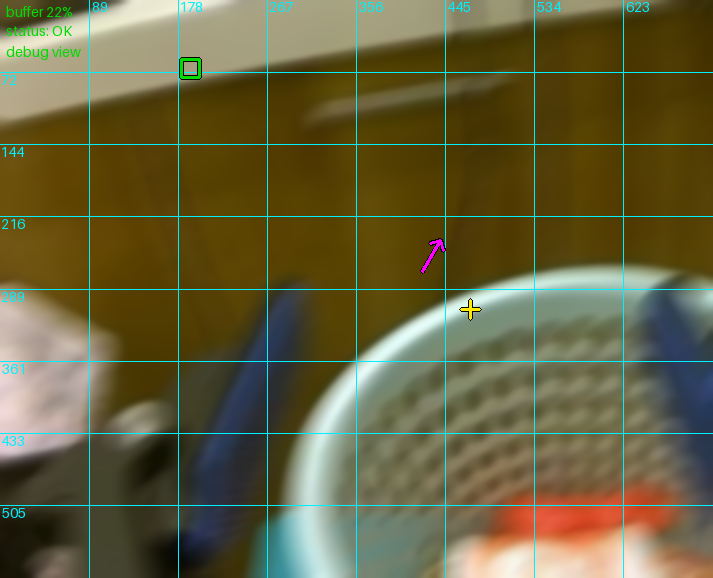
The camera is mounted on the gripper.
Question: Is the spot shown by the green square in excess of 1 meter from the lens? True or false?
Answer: false

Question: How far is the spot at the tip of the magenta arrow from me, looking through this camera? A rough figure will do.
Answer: about 0.55 meters

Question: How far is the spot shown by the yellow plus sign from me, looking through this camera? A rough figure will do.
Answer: about 0.38 meters

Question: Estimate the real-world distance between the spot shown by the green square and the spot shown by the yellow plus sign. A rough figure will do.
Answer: about 0.25 meters

